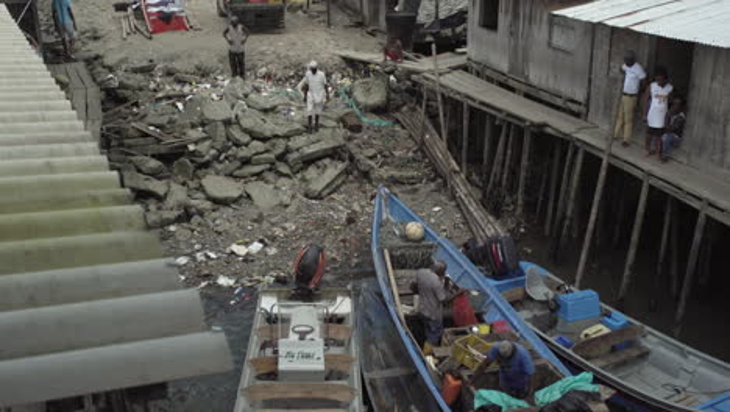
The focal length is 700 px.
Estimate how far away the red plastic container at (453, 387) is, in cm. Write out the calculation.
Edges: (455, 375), (448, 406)
Actual span ≈ 36.5 cm
Span in pixels = √((455 - 448)² + (406 - 375)²) = 32 px
Depth = focal length · actual span / span in pixels = 700 · 36.5 / 32 = 798.4 cm
